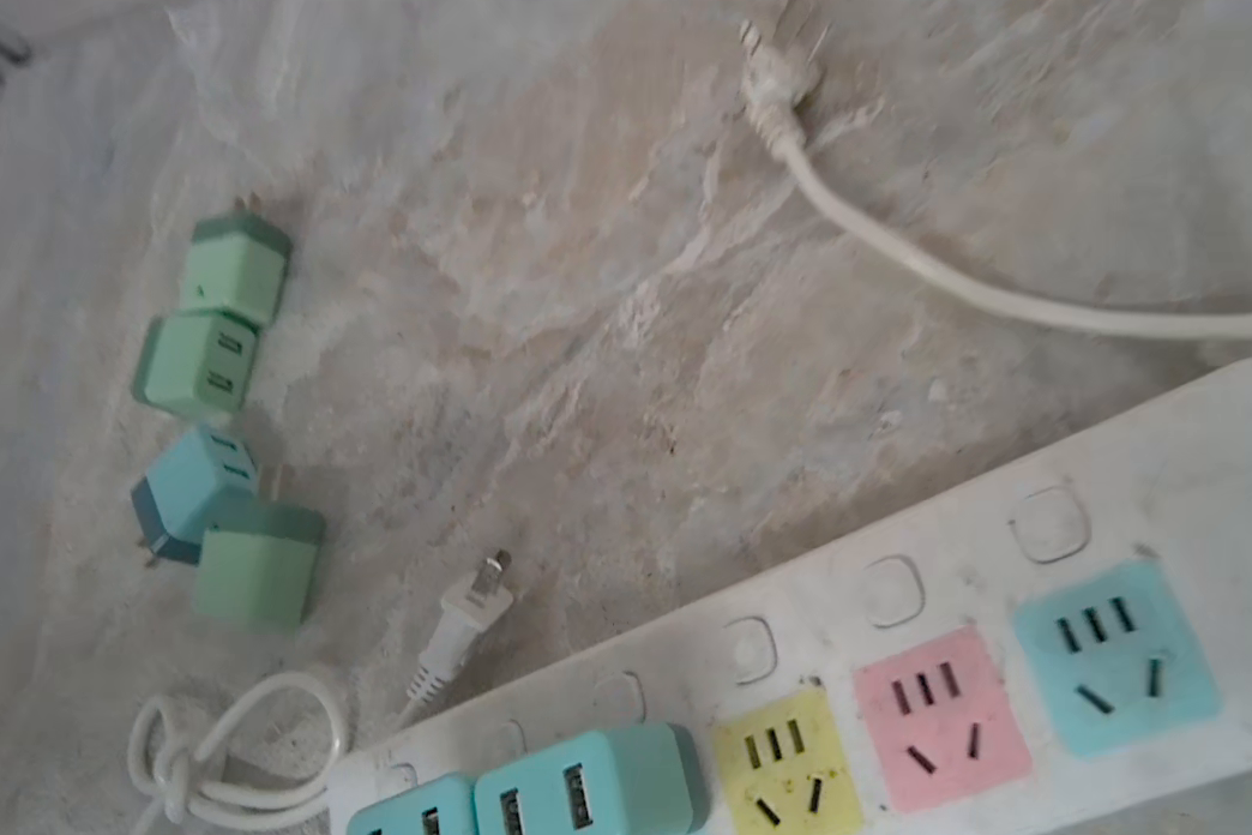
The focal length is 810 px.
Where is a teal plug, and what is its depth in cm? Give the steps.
Location: (582, 800)
Edge pixels: (480, 832), (693, 769)
Span in the image = √((693 − 480)² + (832 − 769)²) = 222 px
Actual span ≈ 5.4 cm
Depth = focal length × actual span ÷ span in the image = 810 × 5.4 ÷ 222 = 19.7 cm
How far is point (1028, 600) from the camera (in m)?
0.20
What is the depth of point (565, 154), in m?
0.36
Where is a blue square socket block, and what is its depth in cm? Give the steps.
Location: (1109, 641)
Edge pixels: (1040, 691), (1190, 631)
Span in the image = √((1190 − 1040)² + (691 − 631)²) = 162 px
Actual span ≈ 3.6 cm
Depth = focal length × actual span ÷ span in the image = 810 × 3.6 ÷ 162 = 18.0 cm
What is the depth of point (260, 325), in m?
0.41
